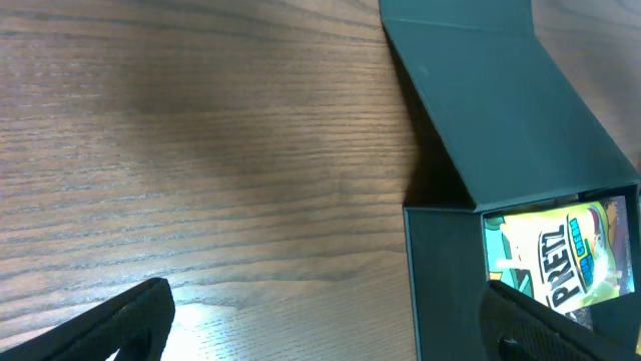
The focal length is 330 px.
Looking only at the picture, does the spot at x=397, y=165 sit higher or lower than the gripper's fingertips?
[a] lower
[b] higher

b

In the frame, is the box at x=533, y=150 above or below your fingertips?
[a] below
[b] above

b

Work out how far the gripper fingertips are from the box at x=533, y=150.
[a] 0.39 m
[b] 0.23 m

b

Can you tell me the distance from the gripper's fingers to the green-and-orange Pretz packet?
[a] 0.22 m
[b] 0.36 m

a

